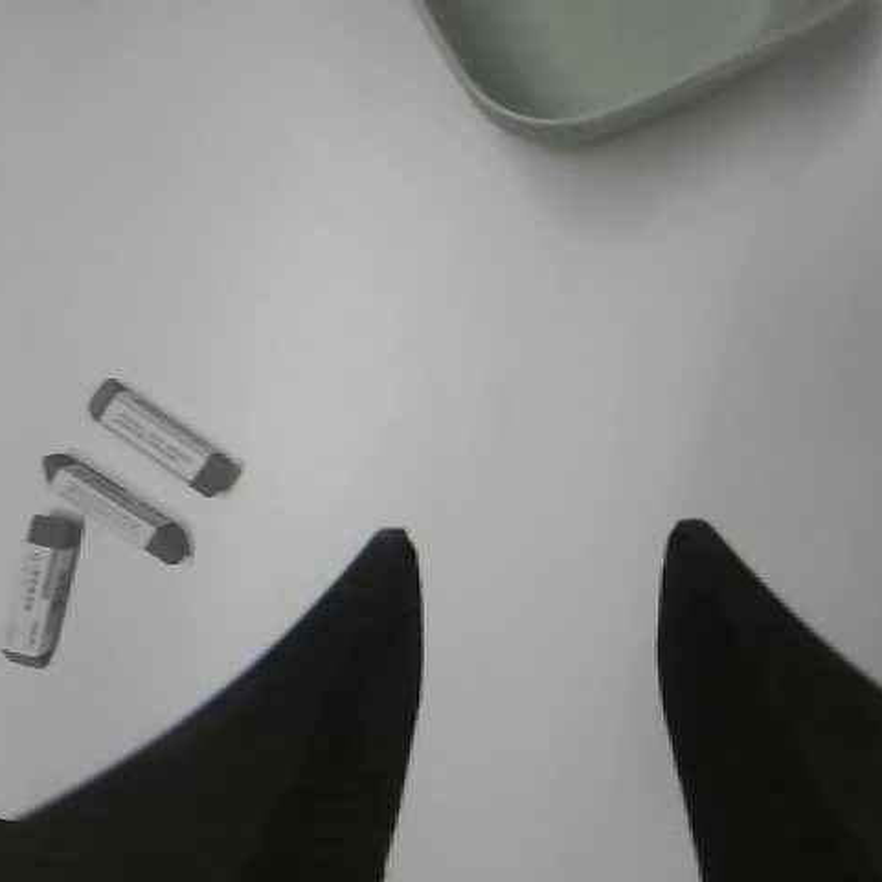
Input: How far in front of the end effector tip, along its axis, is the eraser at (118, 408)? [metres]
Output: 0.230 m.
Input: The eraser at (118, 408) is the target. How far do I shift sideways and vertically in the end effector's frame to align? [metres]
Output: 0.163 m to the left, 0.075 m down.
